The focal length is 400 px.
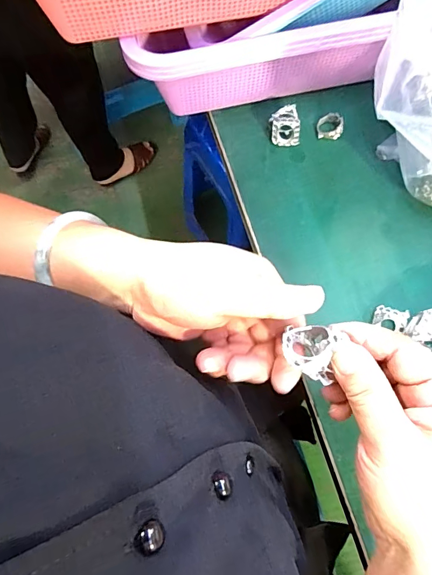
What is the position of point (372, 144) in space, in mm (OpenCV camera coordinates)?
(154, -140, 394)

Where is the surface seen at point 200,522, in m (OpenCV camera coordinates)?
(-0.006, 0.092, 0.153)

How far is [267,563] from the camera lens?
16.0 centimetres

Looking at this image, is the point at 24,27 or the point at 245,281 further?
the point at 24,27

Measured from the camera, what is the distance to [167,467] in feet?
0.518

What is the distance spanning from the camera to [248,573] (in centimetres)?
15.1

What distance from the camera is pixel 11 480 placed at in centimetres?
12.6

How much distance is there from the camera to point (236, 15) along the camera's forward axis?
0.336 meters

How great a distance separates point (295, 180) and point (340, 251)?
84mm

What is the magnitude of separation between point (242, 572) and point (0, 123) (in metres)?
1.156

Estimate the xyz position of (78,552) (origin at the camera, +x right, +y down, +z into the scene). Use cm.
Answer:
(-4.2, 8.3, 12.2)

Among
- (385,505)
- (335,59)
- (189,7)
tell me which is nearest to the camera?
(385,505)

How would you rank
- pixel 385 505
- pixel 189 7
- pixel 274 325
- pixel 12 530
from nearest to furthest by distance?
1. pixel 12 530
2. pixel 385 505
3. pixel 274 325
4. pixel 189 7

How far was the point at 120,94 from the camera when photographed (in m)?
1.161

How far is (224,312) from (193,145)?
666 millimetres

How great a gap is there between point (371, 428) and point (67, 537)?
0.135m

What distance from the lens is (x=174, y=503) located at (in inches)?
5.90

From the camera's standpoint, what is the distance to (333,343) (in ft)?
0.657

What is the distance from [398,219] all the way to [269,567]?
306 millimetres

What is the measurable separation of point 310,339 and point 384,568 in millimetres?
116

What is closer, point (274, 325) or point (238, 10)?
point (274, 325)

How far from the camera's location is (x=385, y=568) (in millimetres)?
188

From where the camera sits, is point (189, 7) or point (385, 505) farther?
point (189, 7)
